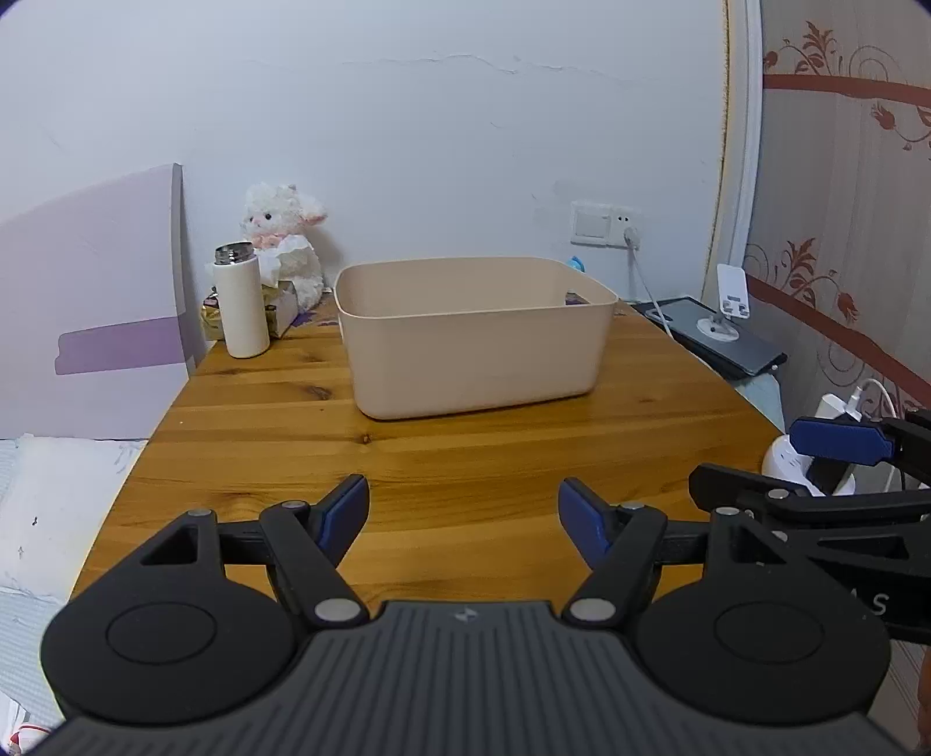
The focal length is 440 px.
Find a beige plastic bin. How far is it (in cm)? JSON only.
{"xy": [475, 335], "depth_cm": 39.1}
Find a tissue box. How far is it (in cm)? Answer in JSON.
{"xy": [280, 306], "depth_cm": 60.2}
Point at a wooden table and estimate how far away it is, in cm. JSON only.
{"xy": [443, 466], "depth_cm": 37.9}
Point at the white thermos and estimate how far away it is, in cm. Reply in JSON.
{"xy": [240, 309], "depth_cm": 51.2}
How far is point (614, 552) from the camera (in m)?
0.08
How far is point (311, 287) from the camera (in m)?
0.70
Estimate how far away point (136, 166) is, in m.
0.59
